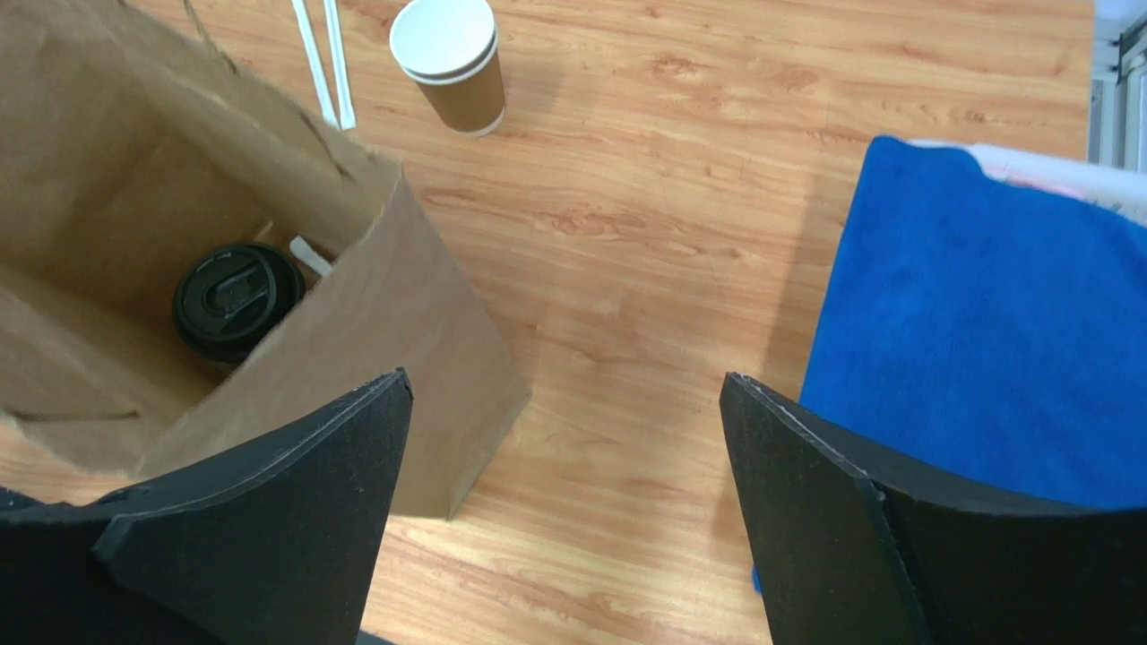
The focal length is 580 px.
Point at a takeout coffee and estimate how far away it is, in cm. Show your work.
Location: (237, 301)
Endpoints: (188, 345), (278, 250)
Apparent size = √((278 − 188)² + (345 − 250)²) = 131 px
Real size ≈ 8.7 cm
Depth = focal length × real size ÷ apparent size = 580 × 8.7 ÷ 131 = 38.5 cm
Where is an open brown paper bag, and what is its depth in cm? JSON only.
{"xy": [418, 323], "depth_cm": 24.0}
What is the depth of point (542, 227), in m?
0.52
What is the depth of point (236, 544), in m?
0.07
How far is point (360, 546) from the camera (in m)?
0.12
